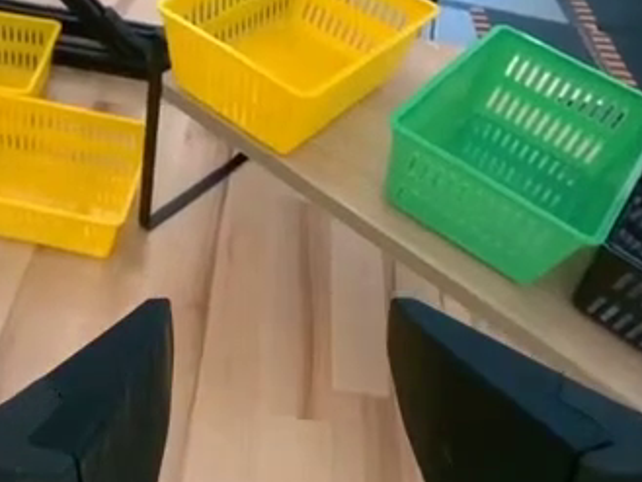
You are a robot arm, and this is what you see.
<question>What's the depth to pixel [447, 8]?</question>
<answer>about 266.2 cm</answer>
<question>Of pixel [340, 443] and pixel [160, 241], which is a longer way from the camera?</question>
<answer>pixel [160, 241]</answer>
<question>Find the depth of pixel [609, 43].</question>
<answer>about 275.7 cm</answer>
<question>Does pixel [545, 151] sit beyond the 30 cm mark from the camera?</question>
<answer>yep</answer>
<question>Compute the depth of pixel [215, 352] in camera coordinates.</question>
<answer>about 44.4 cm</answer>
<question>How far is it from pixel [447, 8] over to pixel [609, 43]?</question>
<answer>about 68.5 cm</answer>
